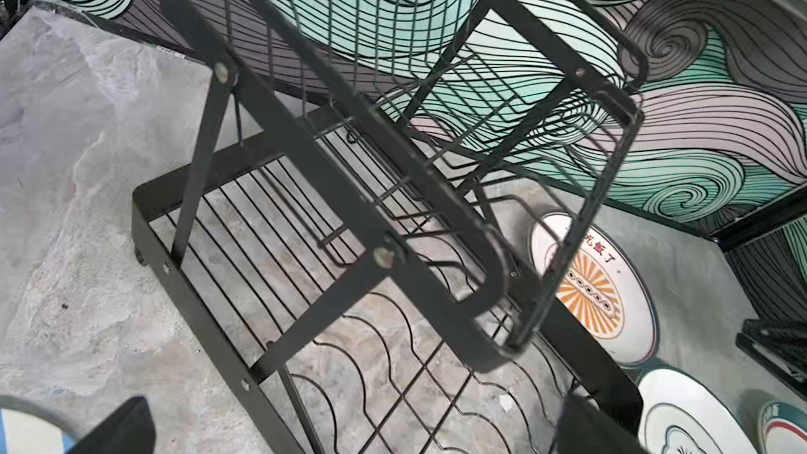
Q: Relative to the gripper, is the dish rack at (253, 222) on the left?
A: yes
Q: What is the forward (approach-axis) distance from the jaw tips to the dish rack? Tell me briefly.
A: Close to 0.273 meters.
